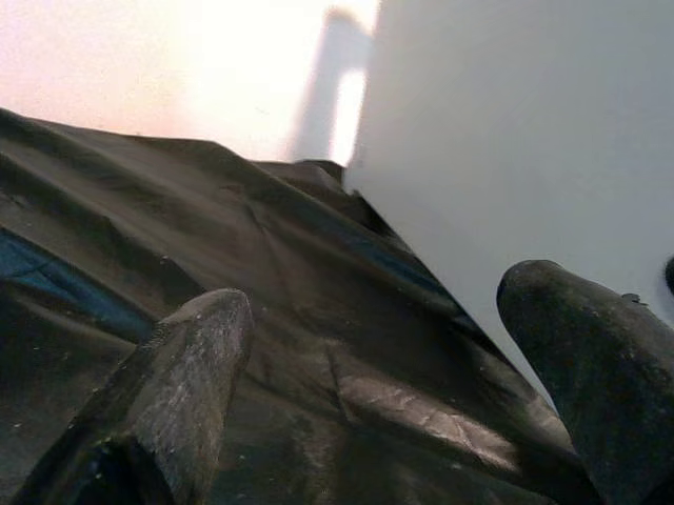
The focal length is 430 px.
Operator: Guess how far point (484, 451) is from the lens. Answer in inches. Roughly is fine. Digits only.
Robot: 9
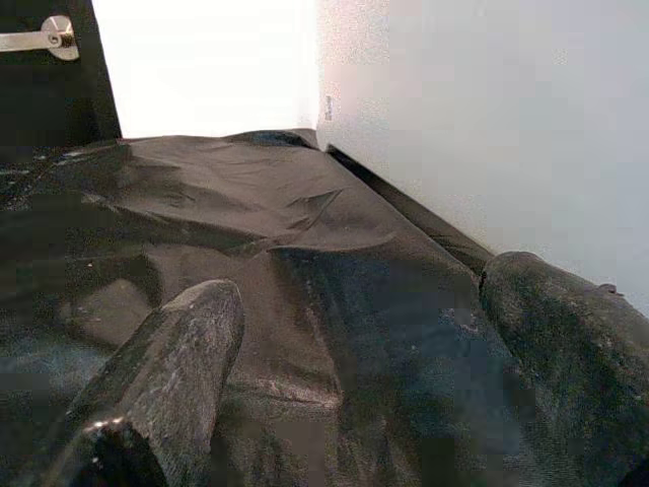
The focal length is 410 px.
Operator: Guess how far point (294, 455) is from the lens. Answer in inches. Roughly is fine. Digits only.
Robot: 6
